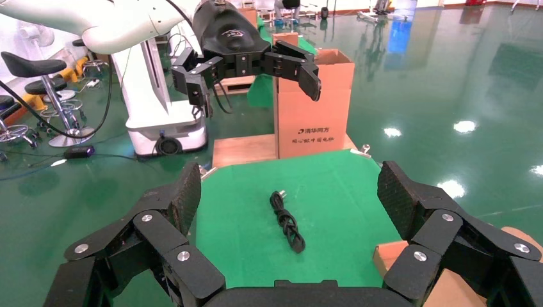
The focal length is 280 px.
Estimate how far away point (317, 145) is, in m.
1.668
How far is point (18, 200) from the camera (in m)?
1.891
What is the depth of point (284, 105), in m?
1.505
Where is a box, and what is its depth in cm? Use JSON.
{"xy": [310, 121], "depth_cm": 156.3}
